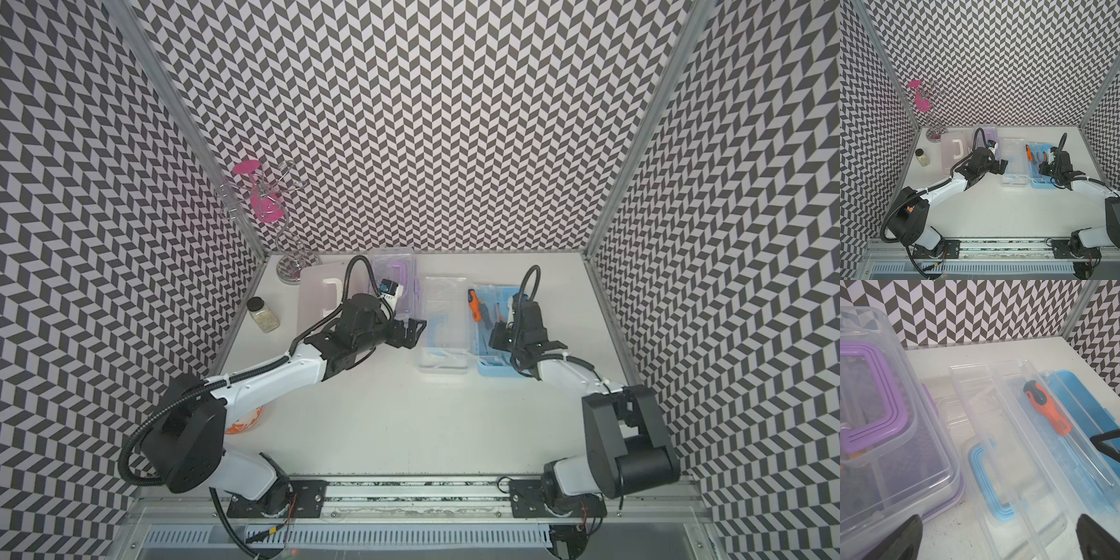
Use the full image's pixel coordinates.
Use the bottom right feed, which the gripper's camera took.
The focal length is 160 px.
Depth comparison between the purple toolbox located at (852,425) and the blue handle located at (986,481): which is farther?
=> The blue handle, by depth.
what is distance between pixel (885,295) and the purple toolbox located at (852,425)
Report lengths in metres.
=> 0.326 m or so.
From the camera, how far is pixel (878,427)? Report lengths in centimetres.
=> About 14.0 cm.
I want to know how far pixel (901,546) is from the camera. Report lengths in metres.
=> About 0.078 m from the camera.
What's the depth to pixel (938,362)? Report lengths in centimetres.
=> Depth: 40.8 cm.
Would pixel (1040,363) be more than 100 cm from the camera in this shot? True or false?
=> false
